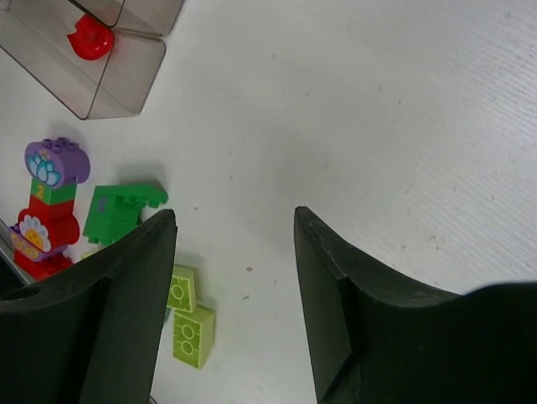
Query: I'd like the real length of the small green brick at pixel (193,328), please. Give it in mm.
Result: Estimated 50 millimeters.
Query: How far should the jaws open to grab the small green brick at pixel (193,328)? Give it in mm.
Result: Around 35 millimeters, I'd say.
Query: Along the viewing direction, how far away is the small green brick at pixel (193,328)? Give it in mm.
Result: Approximately 345 millimeters.
